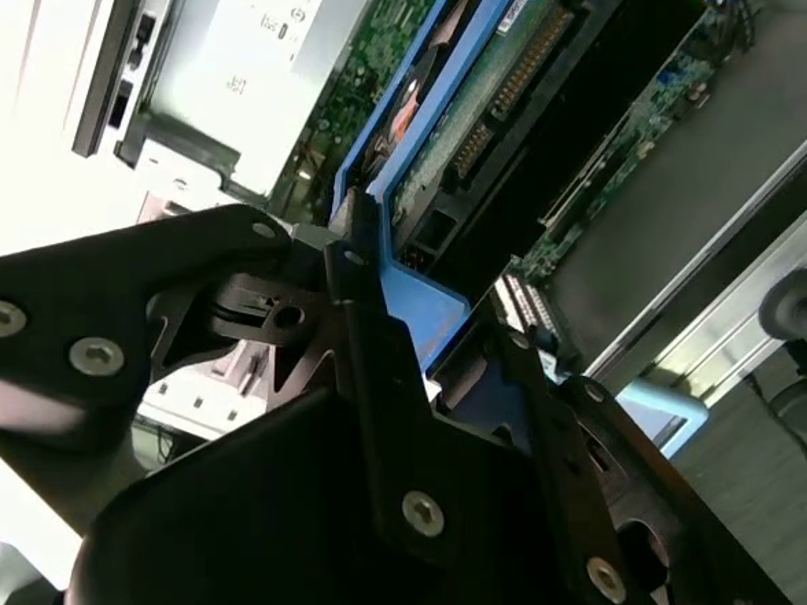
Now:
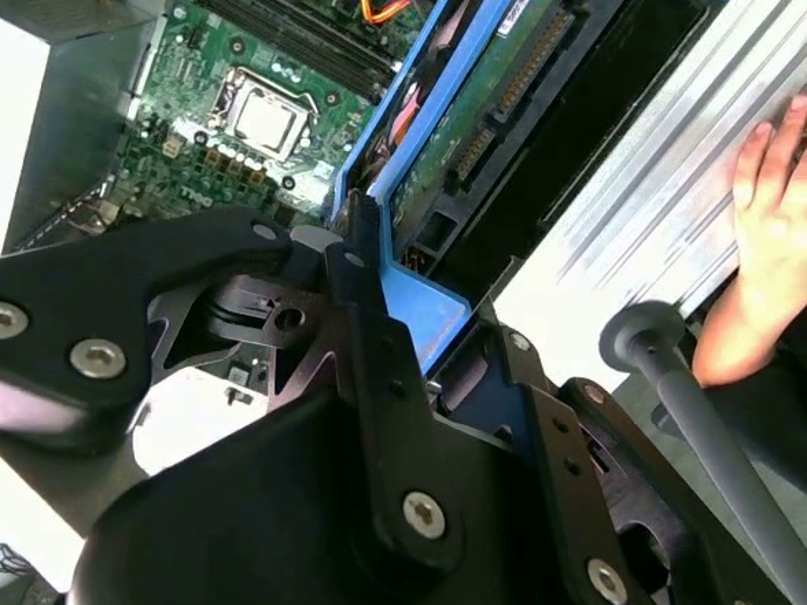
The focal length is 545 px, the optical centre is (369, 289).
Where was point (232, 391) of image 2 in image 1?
hidden
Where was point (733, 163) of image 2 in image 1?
out of view
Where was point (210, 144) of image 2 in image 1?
hidden
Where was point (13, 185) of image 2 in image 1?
[306, 112]
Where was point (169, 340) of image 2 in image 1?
on the gripper
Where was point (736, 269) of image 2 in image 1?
out of view
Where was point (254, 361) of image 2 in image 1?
hidden
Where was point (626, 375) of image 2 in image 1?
[782, 343]
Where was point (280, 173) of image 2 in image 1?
hidden
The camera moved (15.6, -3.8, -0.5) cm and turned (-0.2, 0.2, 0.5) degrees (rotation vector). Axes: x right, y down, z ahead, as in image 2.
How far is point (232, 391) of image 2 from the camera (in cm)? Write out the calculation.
Match in image 1: hidden, so can't triangulate
Depth ≈ 34.0 cm
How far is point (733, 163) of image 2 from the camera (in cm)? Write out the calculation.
Match in image 1: out of view, so can't triangulate
Depth ≈ 44.5 cm
